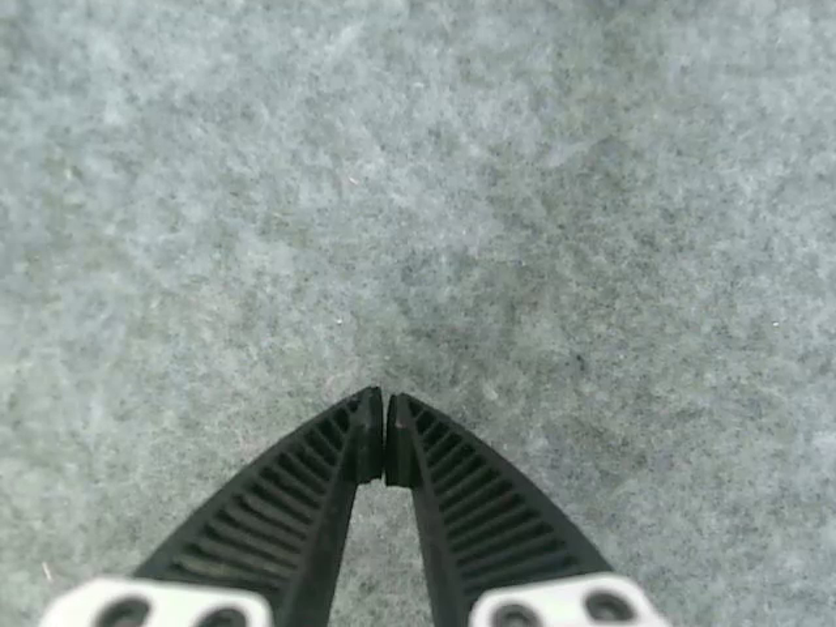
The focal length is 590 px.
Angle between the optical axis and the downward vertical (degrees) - 7 deg
